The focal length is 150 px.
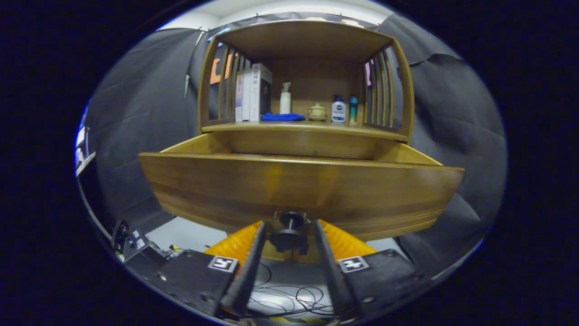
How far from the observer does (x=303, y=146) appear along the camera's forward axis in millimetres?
430

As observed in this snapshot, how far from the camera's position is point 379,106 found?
40.9 centimetres

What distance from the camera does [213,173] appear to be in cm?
13.6

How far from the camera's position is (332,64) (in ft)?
1.59

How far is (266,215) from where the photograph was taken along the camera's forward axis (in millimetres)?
153

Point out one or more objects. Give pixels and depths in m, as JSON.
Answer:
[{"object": "dark round knob", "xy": [290, 238], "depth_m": 0.119}, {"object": "small lidded pot", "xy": [316, 112], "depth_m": 0.529}, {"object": "folded blue cloth", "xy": [282, 117], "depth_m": 0.495}, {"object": "white-and-blue bottle", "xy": [338, 109], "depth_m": 0.550}, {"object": "countertop stand boxed books", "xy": [253, 92], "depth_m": 0.445}, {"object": "white pump bottle", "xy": [286, 98], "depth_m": 0.548}]

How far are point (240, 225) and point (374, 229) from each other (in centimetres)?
17.9

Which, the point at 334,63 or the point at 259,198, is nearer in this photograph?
the point at 259,198

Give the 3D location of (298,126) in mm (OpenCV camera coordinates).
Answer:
(11, -94, 292)

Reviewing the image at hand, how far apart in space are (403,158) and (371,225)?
0.22m

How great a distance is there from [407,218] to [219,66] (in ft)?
4.35

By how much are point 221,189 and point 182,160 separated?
65 mm

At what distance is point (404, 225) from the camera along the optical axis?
0.499ft

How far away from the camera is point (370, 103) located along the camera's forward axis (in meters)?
0.49

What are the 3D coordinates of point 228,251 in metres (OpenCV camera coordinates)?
(-0.047, 0.072, 0.079)

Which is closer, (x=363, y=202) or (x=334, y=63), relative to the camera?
(x=363, y=202)

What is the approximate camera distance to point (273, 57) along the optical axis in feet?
1.60

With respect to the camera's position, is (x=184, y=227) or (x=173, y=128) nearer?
(x=184, y=227)
